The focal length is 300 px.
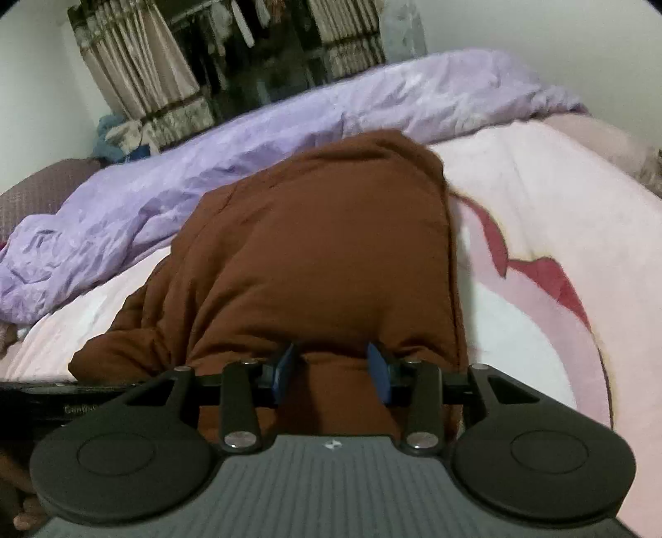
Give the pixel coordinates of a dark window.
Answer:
(232, 54)

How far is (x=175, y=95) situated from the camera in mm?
1796

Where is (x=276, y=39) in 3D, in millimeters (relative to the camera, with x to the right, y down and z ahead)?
(-518, -2330, 2267)

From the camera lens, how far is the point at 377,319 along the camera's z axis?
0.147m

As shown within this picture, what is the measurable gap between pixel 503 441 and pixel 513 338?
6.11 inches

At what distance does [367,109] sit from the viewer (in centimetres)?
54.9

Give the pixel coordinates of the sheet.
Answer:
[558, 215]

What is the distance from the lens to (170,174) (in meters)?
0.702

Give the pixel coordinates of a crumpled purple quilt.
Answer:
(248, 137)

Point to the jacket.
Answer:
(323,248)

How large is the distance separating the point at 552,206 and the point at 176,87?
8.096 feet

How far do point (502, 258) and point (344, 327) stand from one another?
7.01 inches

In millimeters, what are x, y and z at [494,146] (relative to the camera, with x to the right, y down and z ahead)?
(262, -215, 408)

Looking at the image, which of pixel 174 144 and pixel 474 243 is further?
pixel 174 144

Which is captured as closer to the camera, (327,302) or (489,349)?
(327,302)

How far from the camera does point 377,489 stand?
0.044m

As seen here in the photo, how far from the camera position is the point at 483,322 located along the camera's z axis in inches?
7.70

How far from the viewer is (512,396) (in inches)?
2.89

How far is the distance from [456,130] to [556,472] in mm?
550

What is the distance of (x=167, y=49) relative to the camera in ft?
5.223

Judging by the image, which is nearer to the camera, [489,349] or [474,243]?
[489,349]
